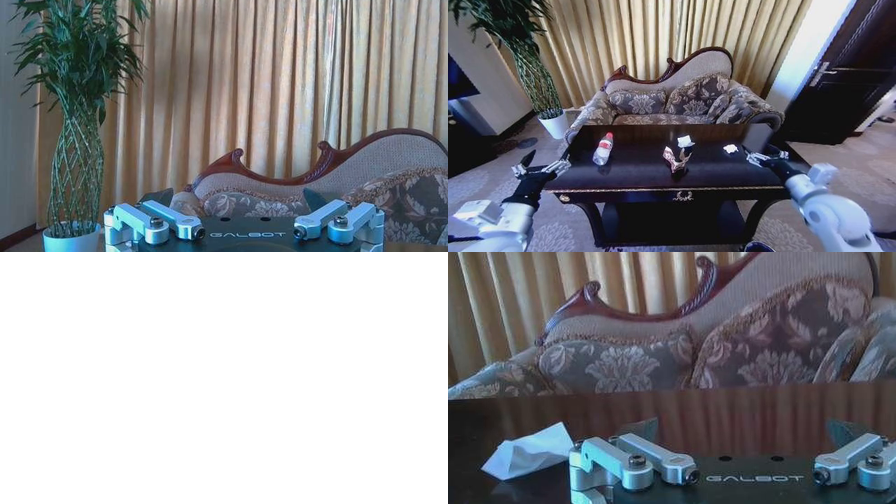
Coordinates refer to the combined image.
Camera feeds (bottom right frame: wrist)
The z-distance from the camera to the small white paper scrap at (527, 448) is 15.1 inches.
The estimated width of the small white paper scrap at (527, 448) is 1.5 inches.
